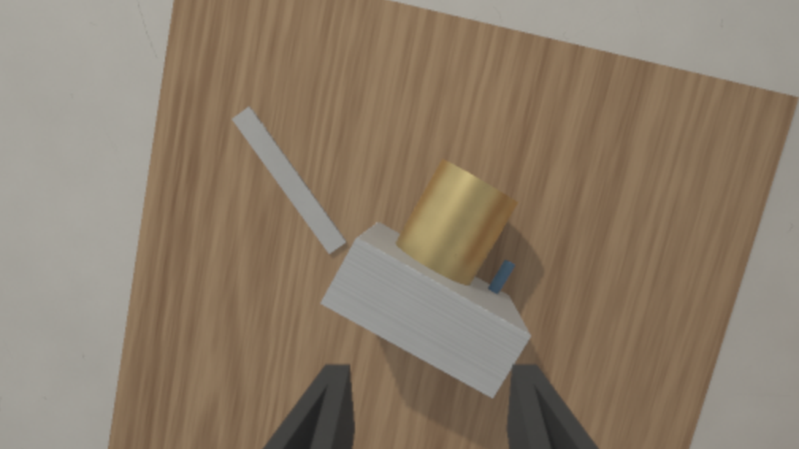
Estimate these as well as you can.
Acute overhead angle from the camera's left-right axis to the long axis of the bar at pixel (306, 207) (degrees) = 55
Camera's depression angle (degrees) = 84
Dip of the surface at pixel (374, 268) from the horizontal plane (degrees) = 0
